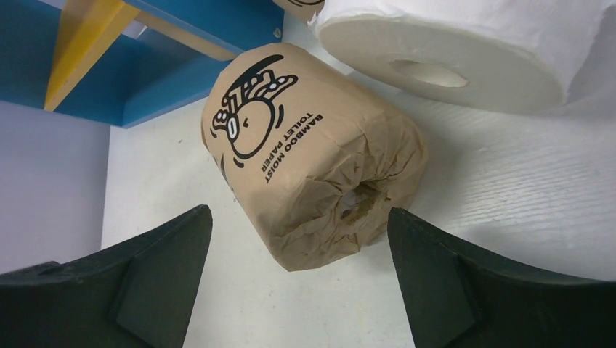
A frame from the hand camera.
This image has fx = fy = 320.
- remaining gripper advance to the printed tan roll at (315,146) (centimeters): 1.6
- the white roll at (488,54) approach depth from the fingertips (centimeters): 1.6
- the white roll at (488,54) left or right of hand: right
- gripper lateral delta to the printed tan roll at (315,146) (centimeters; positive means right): 0.7
